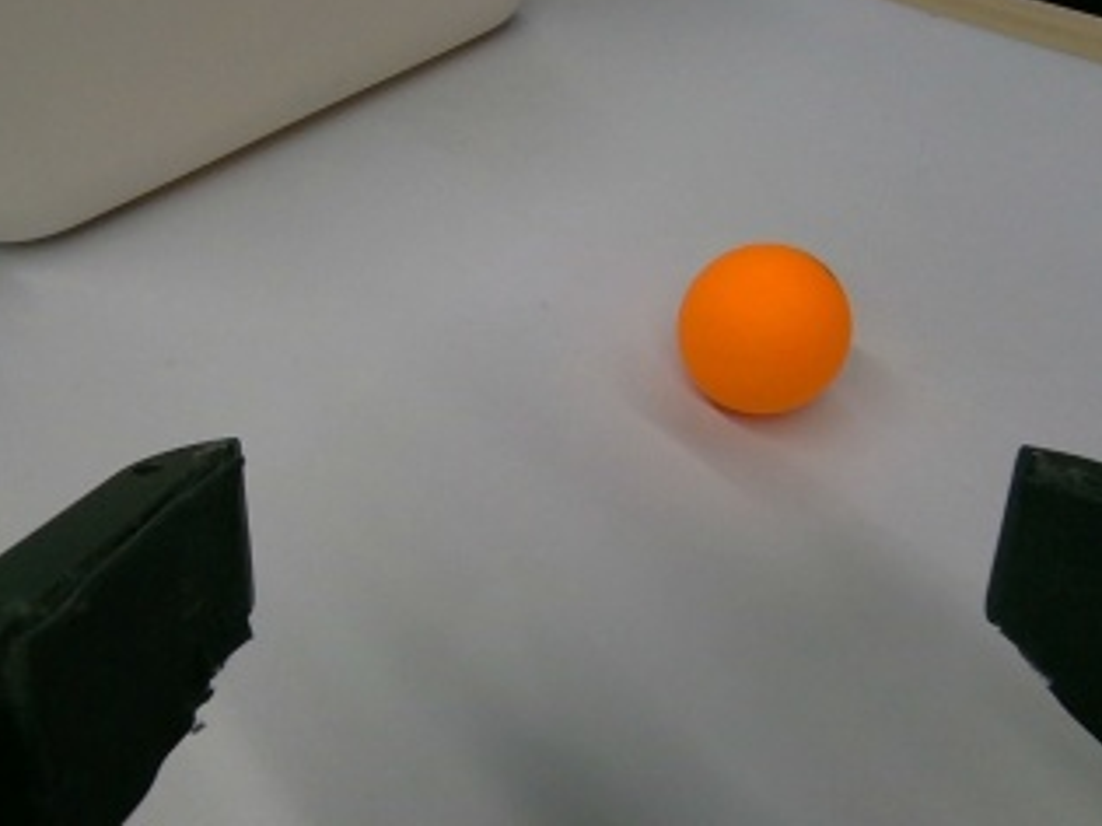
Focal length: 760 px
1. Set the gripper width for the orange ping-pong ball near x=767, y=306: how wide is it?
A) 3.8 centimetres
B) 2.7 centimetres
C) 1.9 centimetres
A)
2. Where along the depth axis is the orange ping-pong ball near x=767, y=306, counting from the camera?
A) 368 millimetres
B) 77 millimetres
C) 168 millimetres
C)
